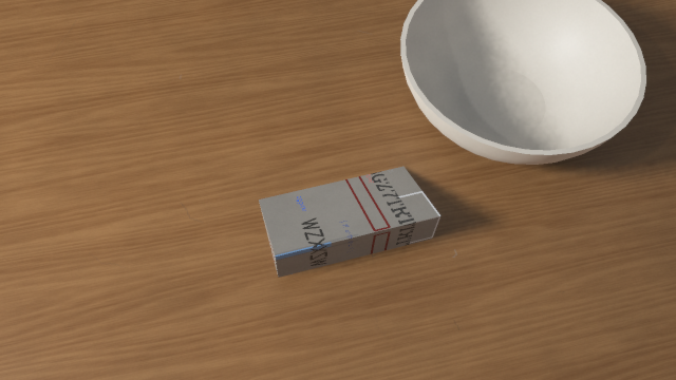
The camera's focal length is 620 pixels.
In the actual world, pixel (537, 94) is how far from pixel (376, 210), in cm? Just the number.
15
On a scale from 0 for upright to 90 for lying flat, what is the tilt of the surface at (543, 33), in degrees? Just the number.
41
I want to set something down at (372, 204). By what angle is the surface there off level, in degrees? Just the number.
29
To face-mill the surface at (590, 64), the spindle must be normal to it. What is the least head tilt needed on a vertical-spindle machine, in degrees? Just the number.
55
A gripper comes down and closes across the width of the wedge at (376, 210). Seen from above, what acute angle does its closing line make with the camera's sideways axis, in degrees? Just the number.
71
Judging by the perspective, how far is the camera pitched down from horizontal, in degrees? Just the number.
60
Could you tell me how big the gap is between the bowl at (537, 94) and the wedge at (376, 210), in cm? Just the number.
3
